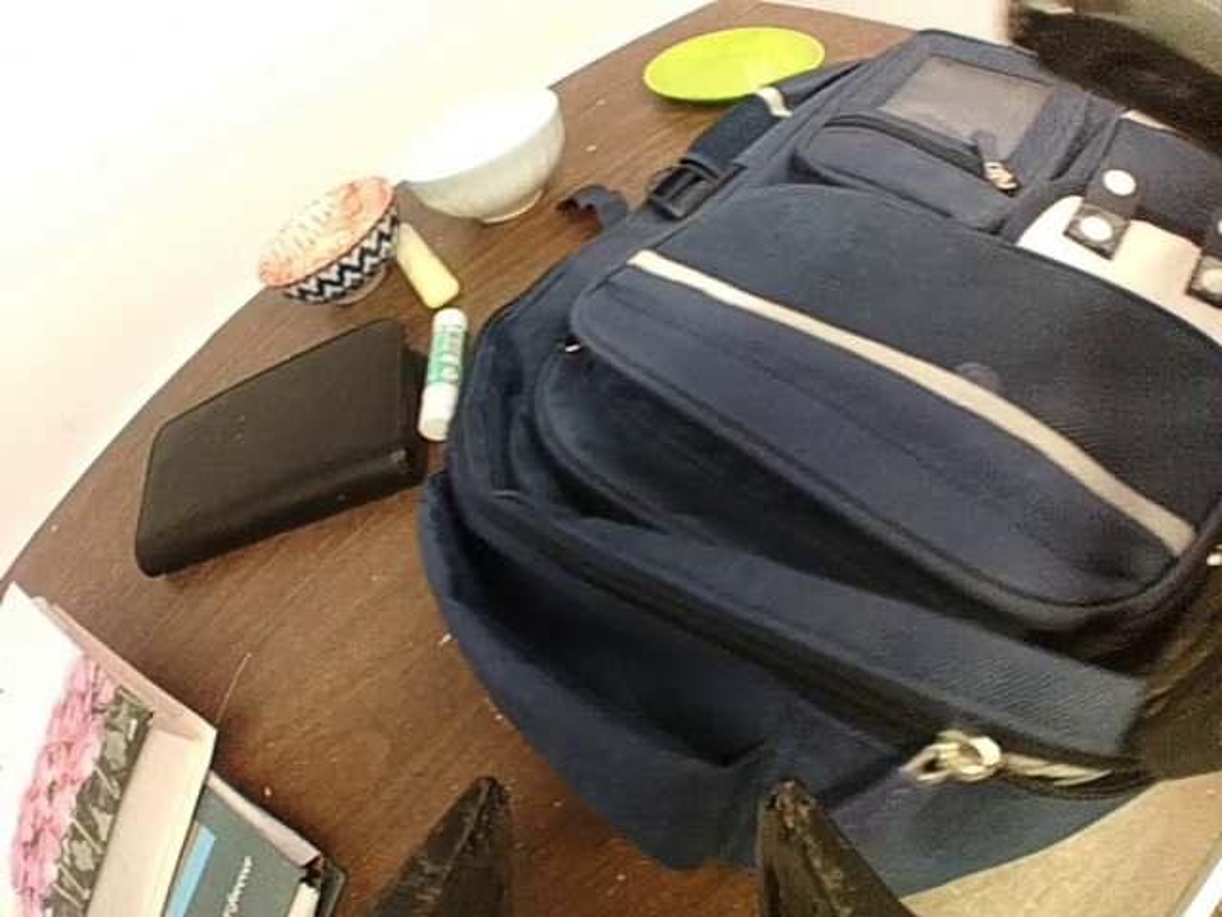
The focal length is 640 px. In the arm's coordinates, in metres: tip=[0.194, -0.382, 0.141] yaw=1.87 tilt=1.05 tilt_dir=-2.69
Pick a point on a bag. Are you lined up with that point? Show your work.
Bag: at (825, 495)
Going straight down, the gripper lands at: (679, 825)
Error right in the picture ≈ 0.040 m
Error up in the picture ≈ 0.075 m
Picture right, in the arm's axes = (cos(yaw), sin(yaw)) = (cos(1.87), sin(1.87)) = (-0.295, 0.956)
Picture up, in the arm's axes = (-sin(yaw), cos(yaw)) = (-0.956, -0.295)
Move = error right × picture right + error up × picture up = 0.040 × (-0.295, 0.956) + 0.075 × (-0.956, -0.295) = (-0.084, 0.016) m
Goal = tip + move = (0.194, -0.382) + (-0.084, 0.016) = (0.110, -0.366) m
Length of the move = √((-0.084)² + 0.016²) = 0.086 m
Lined up (within 0.02 m)? 0.086 ≥ 0.02, so no
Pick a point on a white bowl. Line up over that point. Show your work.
White bowl: at (482, 167)
Going straight down, the gripper lands at: (679, 825)
Error right in the picture ≈ -0.114 m
Error up in the picture ≈ 0.356 m
Picture right, in the arm's axes = (cos(yaw), sin(yaw)) = (cos(1.87), sin(1.87)) = (-0.295, 0.956)
Picture up, in the arm's axes = (-sin(yaw), cos(yaw)) = (-0.956, -0.295)
Move = error right × picture right + error up × picture up = -0.114 × (-0.295, 0.956) + 0.356 × (-0.956, -0.295) = (-0.307, -0.214) m
Goal = tip + move = (0.194, -0.382) + (-0.307, -0.214) = (-0.113, -0.596) m
Length of the move = √((-0.307)² + (-0.214)²) = 0.374 m
Already lined up (within 0.02 m)? 0.374 ≥ 0.02, so no
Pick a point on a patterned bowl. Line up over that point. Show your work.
Patterned bowl: at (363, 234)
Going straight down, the gripper lands at: (679, 825)
Error right in the picture ≈ -0.198 m
Error up in the picture ≈ 0.330 m
Picture right, in the arm's axes = (cos(yaw), sin(yaw)) = (cos(1.87), sin(1.87)) = (-0.295, 0.956)
Picture up, in the arm's axes = (-sin(yaw), cos(yaw)) = (-0.956, -0.295)
Move = error right × picture right + error up × picture up = -0.198 × (-0.295, 0.956) + 0.330 × (-0.956, -0.295) = (-0.257, -0.287) m
Goal = tip + move = (0.194, -0.382) + (-0.257, -0.287) = (-0.063, -0.669) m
Length of the move = √((-0.257)² + (-0.287)²) = 0.385 m
Already lined up (within 0.02 m)? 0.385 ≥ 0.02, so no
